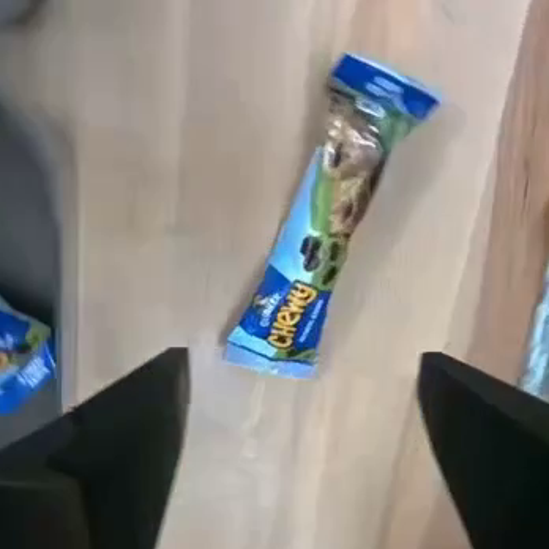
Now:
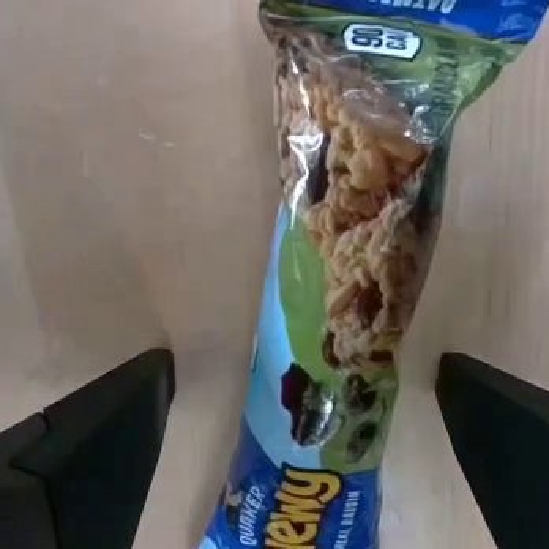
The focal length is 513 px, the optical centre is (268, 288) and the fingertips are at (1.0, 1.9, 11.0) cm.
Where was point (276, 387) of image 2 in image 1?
[298, 244]
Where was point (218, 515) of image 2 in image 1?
[248, 312]
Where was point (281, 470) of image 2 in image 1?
[293, 284]
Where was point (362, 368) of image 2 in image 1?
[339, 239]
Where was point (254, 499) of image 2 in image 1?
[274, 300]
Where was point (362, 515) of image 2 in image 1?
[320, 313]
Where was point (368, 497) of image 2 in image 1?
[325, 305]
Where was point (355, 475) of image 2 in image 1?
[323, 292]
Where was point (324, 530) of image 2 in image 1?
[302, 320]
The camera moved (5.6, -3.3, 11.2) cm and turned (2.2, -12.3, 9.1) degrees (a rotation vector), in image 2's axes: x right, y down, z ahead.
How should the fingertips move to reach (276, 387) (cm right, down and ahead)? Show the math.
Match in image 1: (298, 244)
Lens distortion: small
With the camera's turn undone = (298, 244) rotated by (-2.2, 12.3, -9.1) degrees = (405, 249)
Shift in y = 249 - 387 = -138 px
Pixels from centre = 249 - 288 = -39 px
Depth = (focal length * move down - pixels from centre * move ahead) / shift = (513 * (-3.3) - (-39) * 11.2) / (-138) = (-1692.9 - (-436.8)) / (-138) = -1256.1 / (-138) = 9.1 cm
Right of the camera = (x - centre x) * depth / focal length = (276 - 268) * 9.1 / 513 = 0.1 cm
Down from the camera = (y - centre y) * depth / focal length = (387 - 288) * 9.1 / 513 = 1.8 cm
From the fingertips = (right, down, depth) - fingertips = (0.1, 1.8, 9.1) - (1.0, 1.9, 11.0) = (-0.9, -0.1, -1.9) cm
Between the fingers? yes
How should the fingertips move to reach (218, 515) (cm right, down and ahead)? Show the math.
Match in image 1: (248, 312)
Lens distortion: small
With the camera's turn undone = (248, 312) rotated by (-2.2, 12.3, -9.1) degrees = (364, 326)
Shift in y = 326 - 515 = -189 px
Pixels from centre = 326 - 288 = 38 px
Depth = (focal length * move down - pixels from centre * move ahead) / shift = (513 * (-3.3) - 38 * 11.2) / (-189) = (-1692.9 - 425.6) / (-189) = -2118.5 / (-189) = 11.2 cm
Right of the camera = (x - centre x) * depth / focal length = (218 - 268) * 11.2 / 513 = -1.1 cm
Down from the camera = (y - centre y) * depth / focal length = (515 - 288) * 11.2 / 513 = 5.0 cm
From the fingertips = (right, down, depth) - fingertips = (-1.1, 5.0, 11.2) - (1.0, 1.9, 11.0) = (-2.1, 3.1, 0.2) cm
Between the fingers? no
